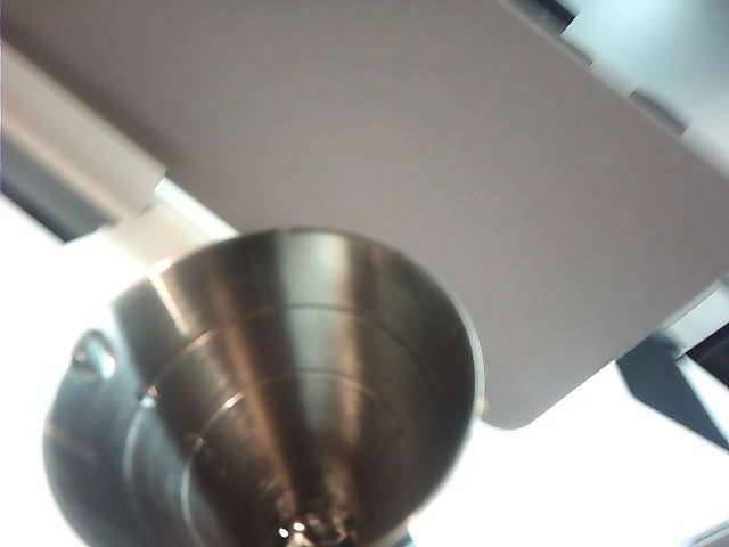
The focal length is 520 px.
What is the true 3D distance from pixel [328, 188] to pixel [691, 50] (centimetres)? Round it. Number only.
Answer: 105
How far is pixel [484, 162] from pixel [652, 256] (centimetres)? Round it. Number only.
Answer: 15
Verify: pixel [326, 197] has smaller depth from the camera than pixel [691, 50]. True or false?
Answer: true
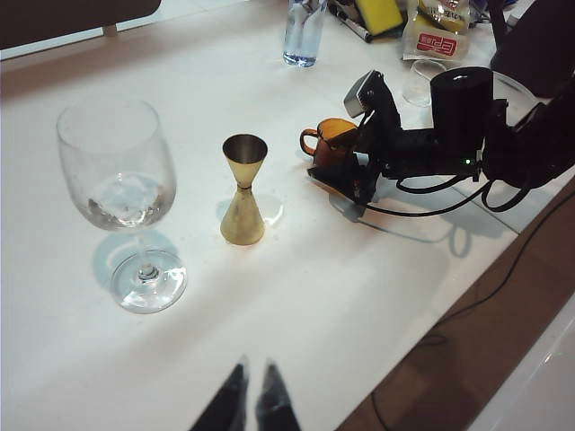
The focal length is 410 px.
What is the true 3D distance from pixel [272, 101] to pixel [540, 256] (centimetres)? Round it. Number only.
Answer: 108
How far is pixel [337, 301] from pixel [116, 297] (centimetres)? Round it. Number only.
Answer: 22
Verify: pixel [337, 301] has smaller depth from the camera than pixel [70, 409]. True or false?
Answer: false
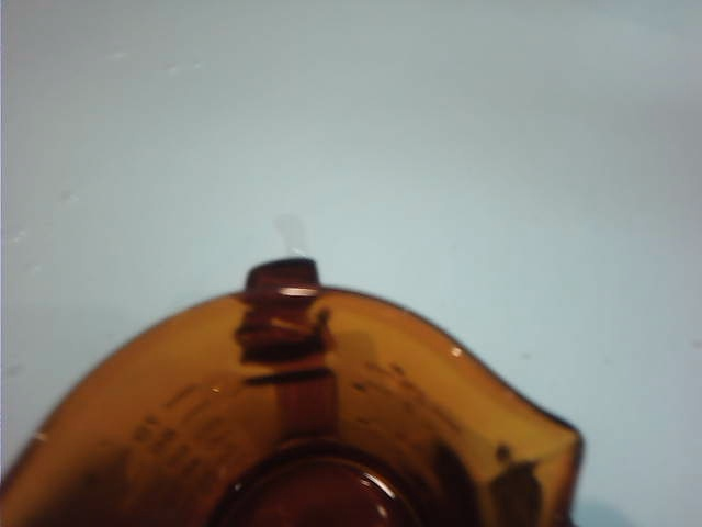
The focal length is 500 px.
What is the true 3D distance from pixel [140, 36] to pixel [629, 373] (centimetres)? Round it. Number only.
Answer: 25
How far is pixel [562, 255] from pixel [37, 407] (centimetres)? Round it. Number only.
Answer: 15
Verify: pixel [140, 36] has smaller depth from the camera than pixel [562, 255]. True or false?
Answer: false
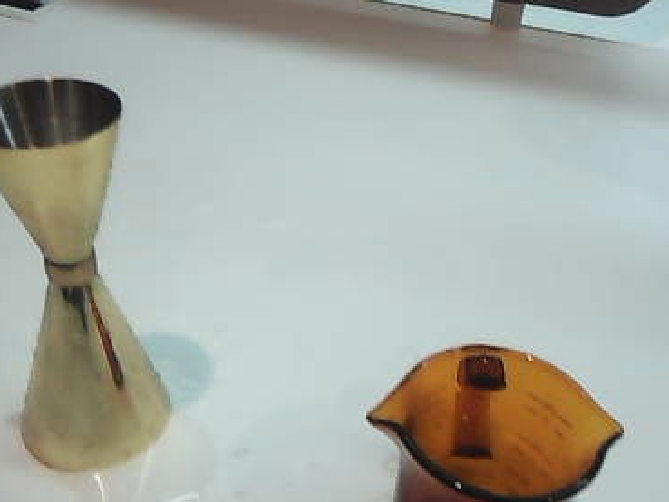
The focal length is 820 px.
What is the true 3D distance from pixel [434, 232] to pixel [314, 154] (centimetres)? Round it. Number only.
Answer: 9
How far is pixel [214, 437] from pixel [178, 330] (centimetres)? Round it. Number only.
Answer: 6
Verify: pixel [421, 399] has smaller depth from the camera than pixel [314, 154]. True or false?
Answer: true
